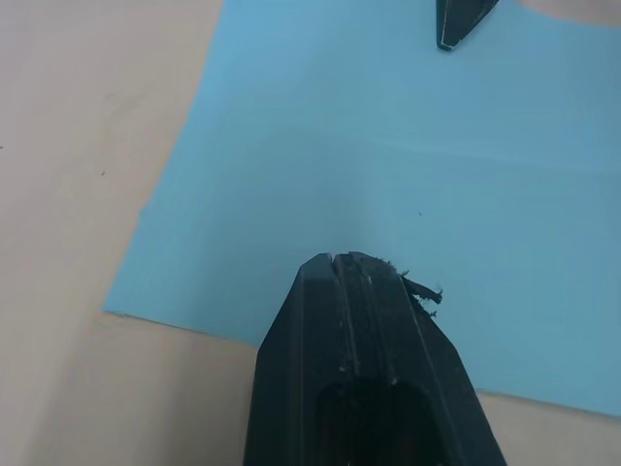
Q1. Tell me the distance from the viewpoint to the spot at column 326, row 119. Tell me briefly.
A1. Somewhere near 12.7 centimeters.

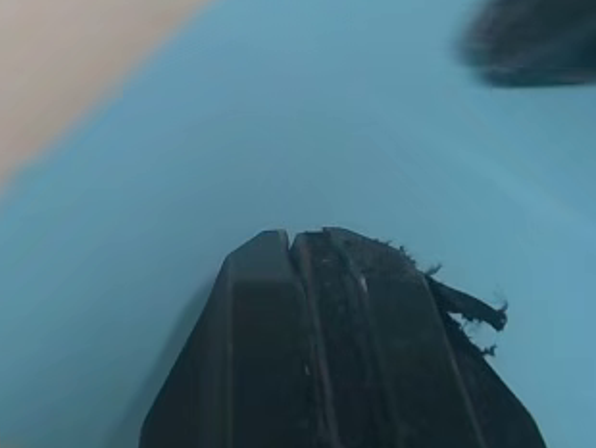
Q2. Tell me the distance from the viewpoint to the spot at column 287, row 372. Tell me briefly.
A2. Somewhere near 6.4 centimeters.

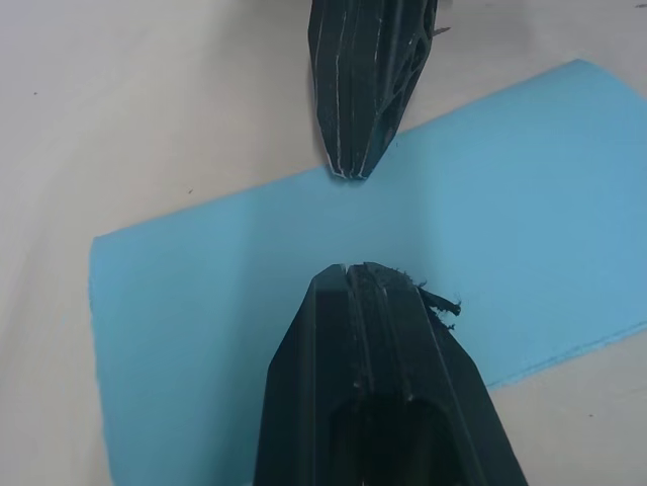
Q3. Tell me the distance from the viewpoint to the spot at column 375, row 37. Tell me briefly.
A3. Somewhere near 9.3 centimeters.

